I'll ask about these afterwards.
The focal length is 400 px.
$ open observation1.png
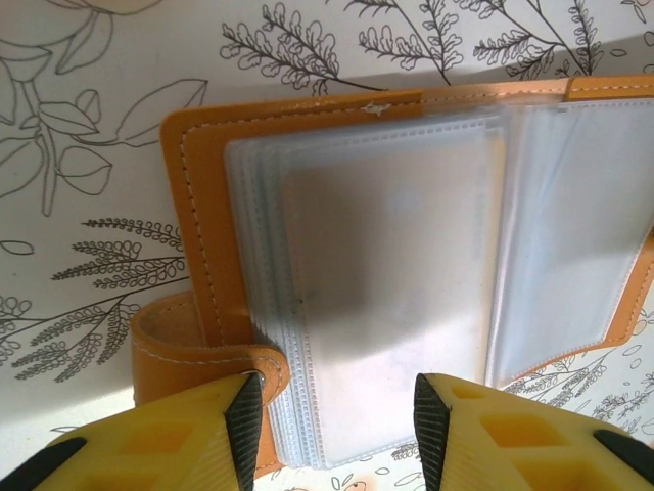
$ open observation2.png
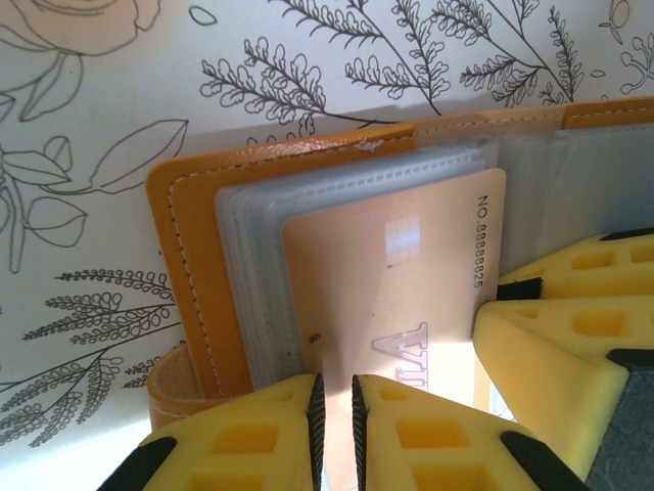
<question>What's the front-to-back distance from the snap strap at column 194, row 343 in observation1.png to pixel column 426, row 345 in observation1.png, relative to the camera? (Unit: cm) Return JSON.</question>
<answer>{"answer_cm": 2.0}</answer>
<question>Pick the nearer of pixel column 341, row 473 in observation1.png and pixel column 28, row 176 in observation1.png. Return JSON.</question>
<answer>{"answer": "pixel column 28, row 176 in observation1.png"}</answer>
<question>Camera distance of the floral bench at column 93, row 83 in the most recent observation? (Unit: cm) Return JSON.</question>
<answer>{"answer_cm": 6.7}</answer>
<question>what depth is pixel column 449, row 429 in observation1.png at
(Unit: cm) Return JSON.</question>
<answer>{"answer_cm": 6.8}</answer>
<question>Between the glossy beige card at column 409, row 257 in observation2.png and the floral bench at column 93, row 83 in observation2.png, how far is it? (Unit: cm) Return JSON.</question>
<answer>{"answer_cm": 6.9}</answer>
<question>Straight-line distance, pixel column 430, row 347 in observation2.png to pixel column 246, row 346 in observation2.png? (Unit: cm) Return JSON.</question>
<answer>{"answer_cm": 4.7}</answer>
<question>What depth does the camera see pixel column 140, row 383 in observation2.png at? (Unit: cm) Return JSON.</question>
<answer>{"answer_cm": 8.9}</answer>
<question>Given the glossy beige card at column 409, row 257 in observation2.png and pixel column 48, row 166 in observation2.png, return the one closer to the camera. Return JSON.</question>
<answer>{"answer": "pixel column 48, row 166 in observation2.png"}</answer>
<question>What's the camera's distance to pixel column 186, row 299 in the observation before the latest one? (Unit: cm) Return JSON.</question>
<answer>{"answer_cm": 9.3}</answer>
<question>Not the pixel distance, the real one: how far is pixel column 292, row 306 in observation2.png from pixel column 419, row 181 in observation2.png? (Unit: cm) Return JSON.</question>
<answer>{"answer_cm": 3.8}</answer>
